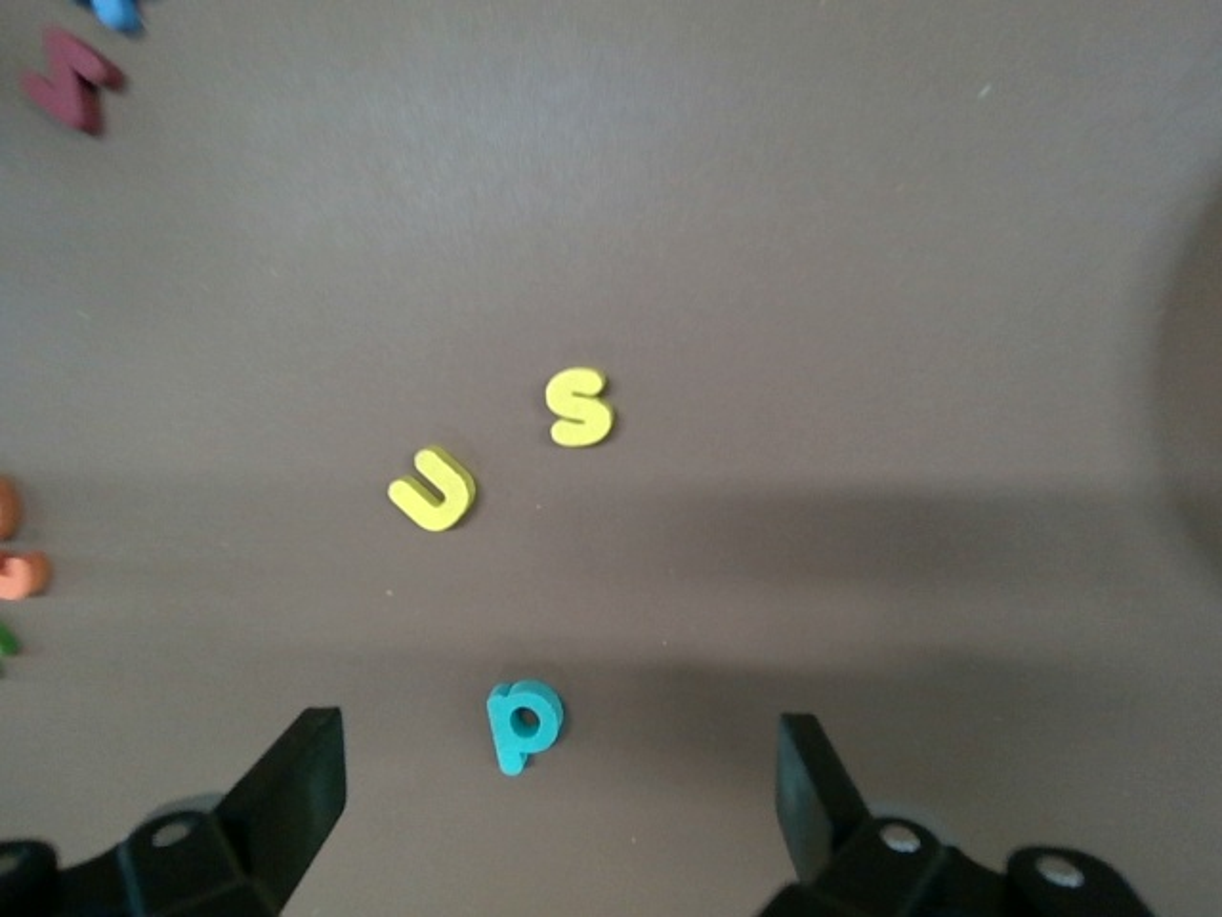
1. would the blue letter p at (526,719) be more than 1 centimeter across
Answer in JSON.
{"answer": true}
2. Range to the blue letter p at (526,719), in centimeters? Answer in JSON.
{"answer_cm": 26.7}
